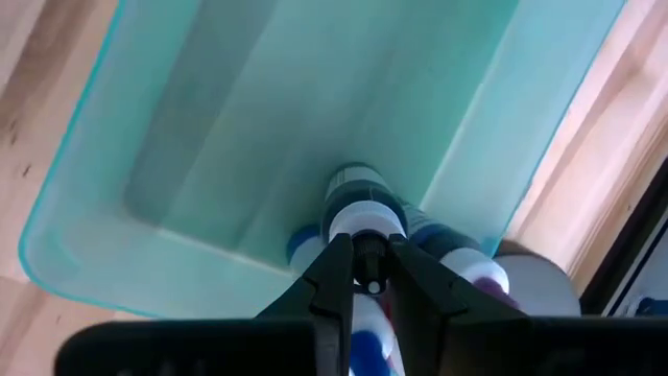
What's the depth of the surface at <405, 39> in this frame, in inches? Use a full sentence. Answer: The camera sees the surface at <405, 39> at a depth of 8 in.
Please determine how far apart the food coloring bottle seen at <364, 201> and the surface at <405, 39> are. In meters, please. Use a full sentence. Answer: The real-world distance between the food coloring bottle seen at <364, 201> and the surface at <405, 39> is approximately 0.12 m.
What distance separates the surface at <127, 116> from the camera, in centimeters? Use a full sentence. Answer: From the lens, the surface at <127, 116> is about 17 cm away.
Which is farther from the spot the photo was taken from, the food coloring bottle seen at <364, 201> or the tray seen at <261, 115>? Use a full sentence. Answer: Of the two, the food coloring bottle seen at <364, 201> and the tray seen at <261, 115>, the farther is the tray.
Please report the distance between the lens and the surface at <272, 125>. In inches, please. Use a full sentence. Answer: The range from the camera to the surface at <272, 125> is 7 in.
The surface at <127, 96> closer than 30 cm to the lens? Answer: yes
